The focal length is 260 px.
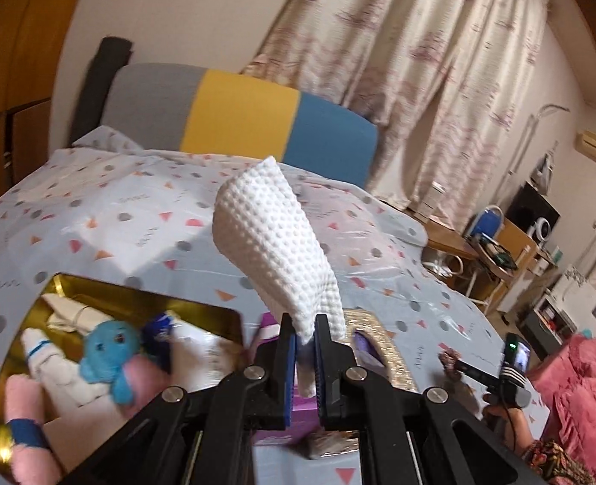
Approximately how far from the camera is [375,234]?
725 mm

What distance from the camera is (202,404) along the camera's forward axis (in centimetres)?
6.3

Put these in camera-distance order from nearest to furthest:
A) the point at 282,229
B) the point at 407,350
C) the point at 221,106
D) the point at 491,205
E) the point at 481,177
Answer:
the point at 282,229 → the point at 407,350 → the point at 221,106 → the point at 481,177 → the point at 491,205

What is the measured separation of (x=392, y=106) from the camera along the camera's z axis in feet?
3.41

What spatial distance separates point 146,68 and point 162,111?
0.23m

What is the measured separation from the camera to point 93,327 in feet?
0.74

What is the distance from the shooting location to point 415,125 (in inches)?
45.64

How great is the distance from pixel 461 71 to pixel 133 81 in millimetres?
1532

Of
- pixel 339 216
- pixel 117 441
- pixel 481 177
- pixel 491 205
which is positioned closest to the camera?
pixel 117 441

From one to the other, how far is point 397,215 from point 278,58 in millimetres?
834

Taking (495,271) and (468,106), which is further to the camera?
(495,271)

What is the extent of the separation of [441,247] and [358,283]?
68.8 centimetres

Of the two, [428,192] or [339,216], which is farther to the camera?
[428,192]

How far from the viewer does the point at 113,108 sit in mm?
731

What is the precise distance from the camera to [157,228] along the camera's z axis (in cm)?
46.8

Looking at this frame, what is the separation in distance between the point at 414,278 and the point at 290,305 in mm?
676

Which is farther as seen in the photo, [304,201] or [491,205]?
[491,205]

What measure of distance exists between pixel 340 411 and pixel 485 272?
2.31m

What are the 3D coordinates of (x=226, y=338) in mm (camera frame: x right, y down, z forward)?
(-91, 120, 307)

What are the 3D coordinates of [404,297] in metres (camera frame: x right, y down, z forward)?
(0.260, 0.134, 0.596)

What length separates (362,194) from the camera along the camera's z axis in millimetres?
915

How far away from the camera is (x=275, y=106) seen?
2.937 feet

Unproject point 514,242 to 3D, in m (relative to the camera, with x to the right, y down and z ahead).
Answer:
(1.822, -0.016, 1.659)
